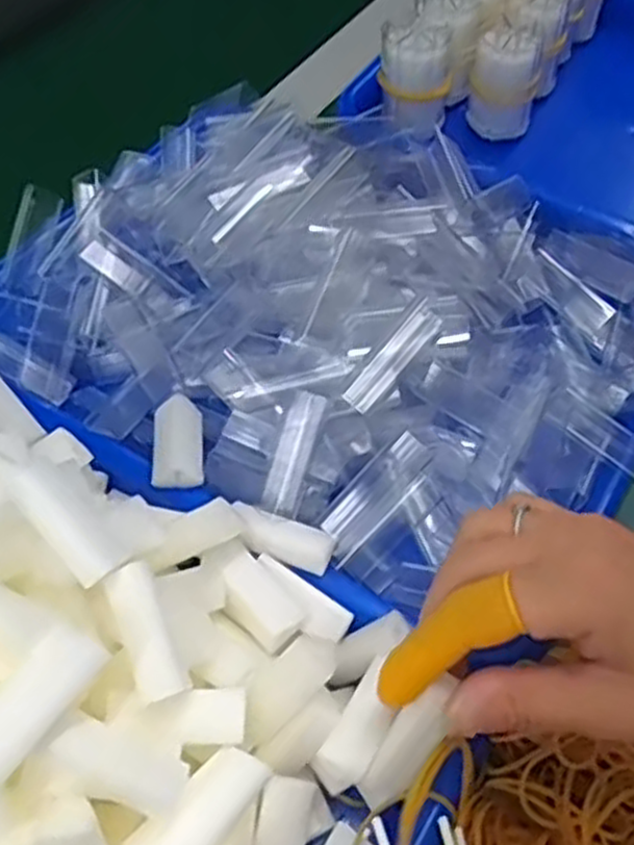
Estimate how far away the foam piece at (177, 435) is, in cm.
35.4
